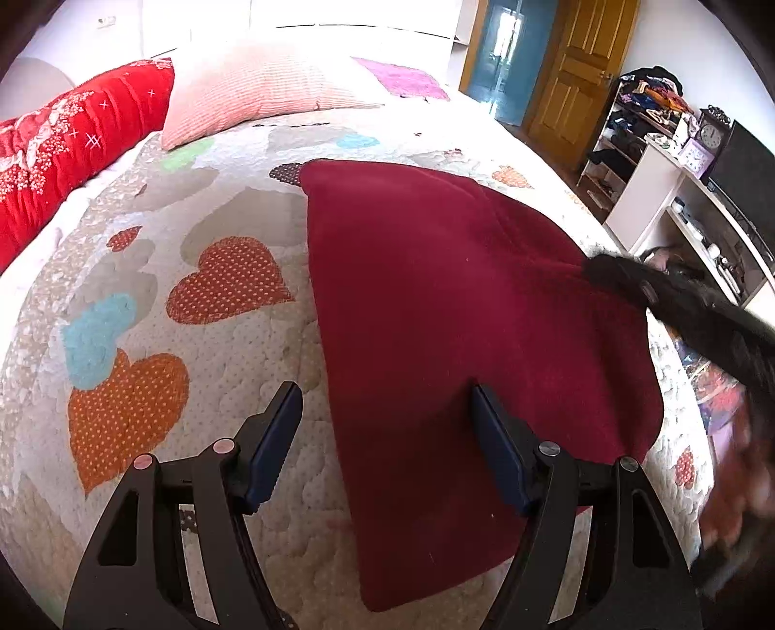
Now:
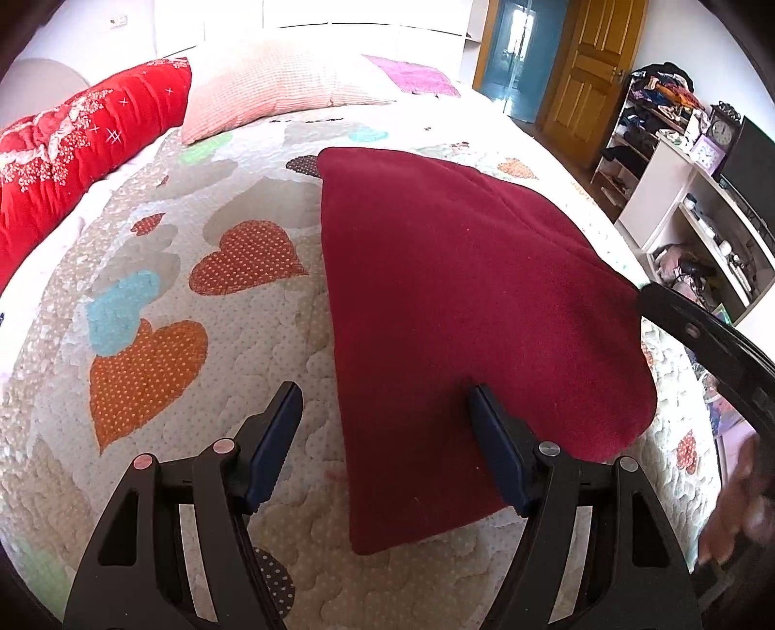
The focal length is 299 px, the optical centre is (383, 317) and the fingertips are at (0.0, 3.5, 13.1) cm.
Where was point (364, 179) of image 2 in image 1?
[356, 193]
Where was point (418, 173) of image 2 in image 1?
[410, 186]
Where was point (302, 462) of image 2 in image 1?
[299, 512]
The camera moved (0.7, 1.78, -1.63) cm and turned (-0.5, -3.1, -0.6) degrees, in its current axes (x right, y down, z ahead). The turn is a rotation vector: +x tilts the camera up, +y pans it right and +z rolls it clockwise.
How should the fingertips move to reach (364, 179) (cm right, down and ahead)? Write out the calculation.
Same point in image 1: (356, 193)
Lens distortion: too large to triangulate
Estimated depth ≈ 19.7 cm
Right of the camera ≈ -1.4 cm
Down from the camera ≈ -9.9 cm
From the fingertips = (right, down, depth) - fingertips = (-1.4, -9.9, 19.7) - (0.0, 3.5, 13.1) = (-1.4, -13.4, 6.6) cm
Between the fingers? no
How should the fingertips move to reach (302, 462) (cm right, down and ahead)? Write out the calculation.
Same point in image 1: (299, 512)
Lens distortion: too large to triangulate
Estimated depth ≈ 13.6 cm
Right of the camera ≈ -4.2 cm
Down from the camera ≈ 7.4 cm
From the fingertips = (right, down, depth) - fingertips = (-4.2, 7.4, 13.6) - (0.0, 3.5, 13.1) = (-4.2, 3.9, 0.5) cm
Between the fingers? no
